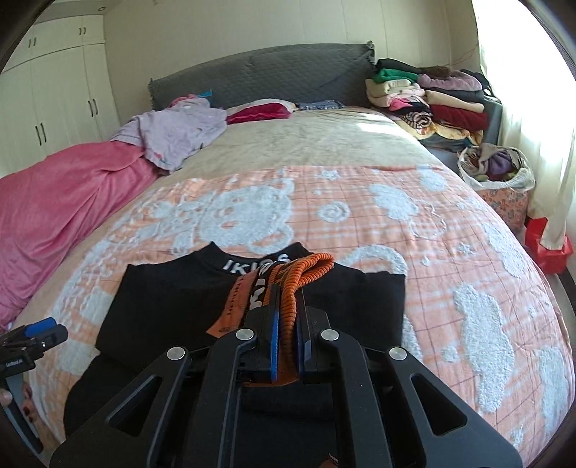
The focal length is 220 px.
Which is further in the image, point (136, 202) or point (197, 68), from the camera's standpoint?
point (197, 68)

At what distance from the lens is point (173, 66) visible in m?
1.55

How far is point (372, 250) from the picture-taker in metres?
0.31

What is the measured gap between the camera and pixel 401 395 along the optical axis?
0.04 m

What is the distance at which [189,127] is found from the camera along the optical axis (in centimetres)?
96.1

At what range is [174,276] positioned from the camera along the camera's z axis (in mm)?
292

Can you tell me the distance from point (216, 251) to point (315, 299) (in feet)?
0.53

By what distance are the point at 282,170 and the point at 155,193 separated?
1.274ft

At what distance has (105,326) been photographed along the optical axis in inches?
8.59

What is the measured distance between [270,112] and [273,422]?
1.50 metres

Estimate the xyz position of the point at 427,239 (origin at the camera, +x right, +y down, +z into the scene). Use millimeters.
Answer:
(233, 6, 310)

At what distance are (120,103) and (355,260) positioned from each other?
3065 millimetres

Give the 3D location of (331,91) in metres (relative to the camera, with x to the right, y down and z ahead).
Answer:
(0.373, -1.200, 1.536)

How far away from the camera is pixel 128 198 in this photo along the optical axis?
0.61 metres

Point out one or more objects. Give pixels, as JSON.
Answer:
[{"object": "orange cuff", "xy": [305, 274]}]

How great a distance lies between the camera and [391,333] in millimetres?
187

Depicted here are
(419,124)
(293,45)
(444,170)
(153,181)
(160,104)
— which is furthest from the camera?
(160,104)
